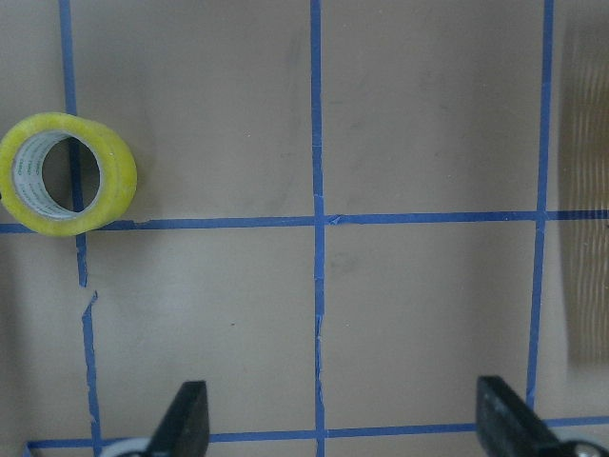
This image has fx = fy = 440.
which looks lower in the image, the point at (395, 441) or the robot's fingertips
The point at (395, 441) is lower in the image.
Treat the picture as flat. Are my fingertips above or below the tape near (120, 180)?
The fingertips appear below the tape near (120, 180) in the picture.
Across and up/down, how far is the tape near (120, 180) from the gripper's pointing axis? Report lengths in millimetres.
Move 183mm to the left and 77mm up.
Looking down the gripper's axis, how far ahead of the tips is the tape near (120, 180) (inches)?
About 9.7in, forward only.
